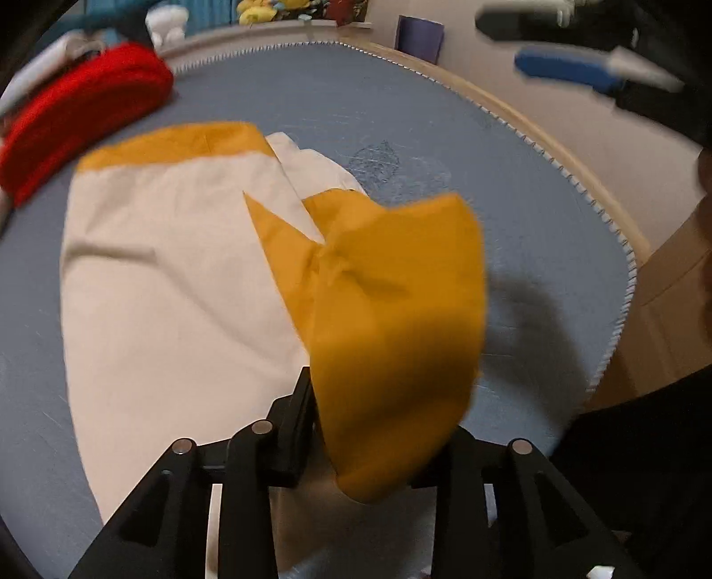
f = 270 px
Work out which of the grey-blue bed at (511, 232) and point (217, 318) is closer to the camera. Answer: point (217, 318)
For this image, determine the depth of point (261, 112). Measure in inches. Leave out the unit. Answer: 17.1
Point (402, 447) closer than 1.3 in to the lens? (yes/no) Answer: no
which one closer to camera, point (540, 258) or point (557, 210)? Answer: point (540, 258)
Who's farther from the camera here, point (521, 118) or point (570, 329)? Answer: point (521, 118)
